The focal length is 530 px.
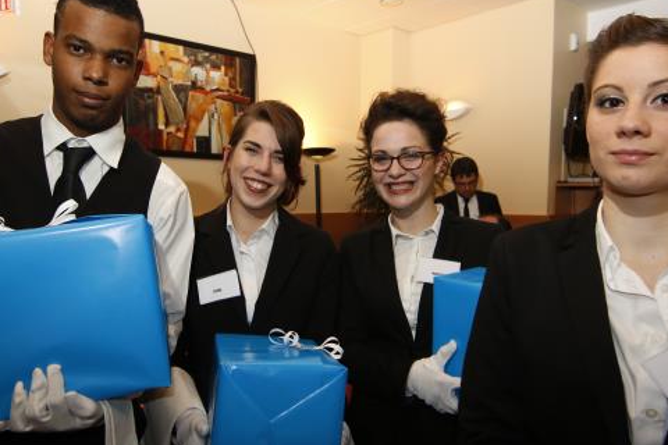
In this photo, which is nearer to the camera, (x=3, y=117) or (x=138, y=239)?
(x=138, y=239)

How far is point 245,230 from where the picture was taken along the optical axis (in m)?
1.65

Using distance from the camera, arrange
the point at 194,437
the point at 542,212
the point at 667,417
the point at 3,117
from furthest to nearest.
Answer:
the point at 542,212 → the point at 3,117 → the point at 194,437 → the point at 667,417

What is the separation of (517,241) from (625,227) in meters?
0.19

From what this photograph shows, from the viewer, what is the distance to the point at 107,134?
126cm

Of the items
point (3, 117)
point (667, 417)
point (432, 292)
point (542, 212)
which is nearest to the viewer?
point (667, 417)

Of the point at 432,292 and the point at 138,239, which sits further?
the point at 432,292

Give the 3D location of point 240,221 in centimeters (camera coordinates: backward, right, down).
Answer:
(-165, -29, 0)

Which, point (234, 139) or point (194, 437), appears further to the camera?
point (234, 139)

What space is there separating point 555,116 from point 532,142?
301mm

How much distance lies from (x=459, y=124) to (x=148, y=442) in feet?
16.1

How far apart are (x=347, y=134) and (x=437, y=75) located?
1.14 meters

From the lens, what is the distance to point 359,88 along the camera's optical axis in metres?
6.09

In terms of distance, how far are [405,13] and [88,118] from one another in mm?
4704

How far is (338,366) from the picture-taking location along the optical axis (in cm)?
110

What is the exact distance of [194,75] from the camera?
453 centimetres

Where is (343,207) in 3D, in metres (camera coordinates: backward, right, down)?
(-5.86, 0.10, -0.16)

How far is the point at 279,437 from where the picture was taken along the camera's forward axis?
107cm

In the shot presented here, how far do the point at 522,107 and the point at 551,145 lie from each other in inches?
17.9

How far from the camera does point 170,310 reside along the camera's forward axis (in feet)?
4.21

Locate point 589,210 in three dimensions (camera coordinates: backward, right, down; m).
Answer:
(-1.08, 0.51, -0.02)

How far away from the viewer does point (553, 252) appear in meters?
1.01

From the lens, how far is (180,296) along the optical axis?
130cm
